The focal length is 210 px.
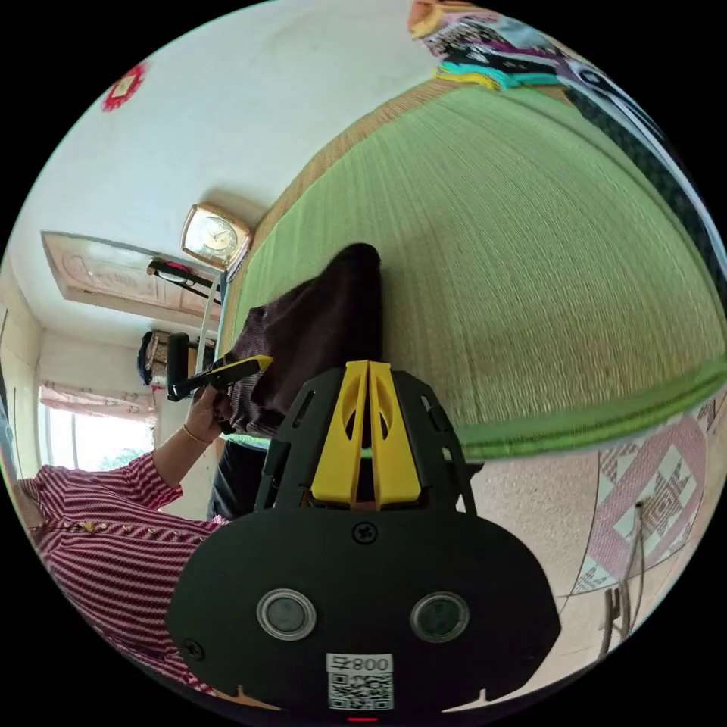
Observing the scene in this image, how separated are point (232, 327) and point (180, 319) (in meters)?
1.91

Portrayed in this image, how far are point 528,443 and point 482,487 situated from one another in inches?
36.35

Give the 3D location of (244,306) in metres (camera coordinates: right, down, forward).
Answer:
(-0.559, -0.292, 0.862)

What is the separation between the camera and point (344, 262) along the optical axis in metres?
0.30

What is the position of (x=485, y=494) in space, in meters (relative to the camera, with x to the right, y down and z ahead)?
(0.564, 0.594, 0.830)

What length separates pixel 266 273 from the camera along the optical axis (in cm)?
72.6

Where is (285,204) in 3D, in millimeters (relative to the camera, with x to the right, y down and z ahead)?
(-399, -802, 811)

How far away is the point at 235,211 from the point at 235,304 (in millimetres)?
597

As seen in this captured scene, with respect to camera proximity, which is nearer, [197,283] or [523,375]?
[523,375]

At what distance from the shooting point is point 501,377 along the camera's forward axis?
0.650 feet

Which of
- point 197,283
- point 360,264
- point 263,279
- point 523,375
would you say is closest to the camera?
point 523,375

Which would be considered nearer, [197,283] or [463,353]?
[463,353]

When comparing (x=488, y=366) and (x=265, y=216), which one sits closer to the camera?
(x=488, y=366)

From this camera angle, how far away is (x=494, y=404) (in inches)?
7.82

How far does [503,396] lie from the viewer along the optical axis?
194mm

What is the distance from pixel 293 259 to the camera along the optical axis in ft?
1.90

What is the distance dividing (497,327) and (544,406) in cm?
9.7

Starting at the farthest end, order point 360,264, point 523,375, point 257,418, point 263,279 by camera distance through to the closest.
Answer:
point 263,279
point 257,418
point 360,264
point 523,375

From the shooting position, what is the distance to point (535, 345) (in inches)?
6.99

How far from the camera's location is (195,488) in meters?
2.60

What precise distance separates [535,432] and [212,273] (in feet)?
6.44

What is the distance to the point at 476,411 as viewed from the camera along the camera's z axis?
21.1cm

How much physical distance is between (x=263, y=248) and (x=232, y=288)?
1.736 ft
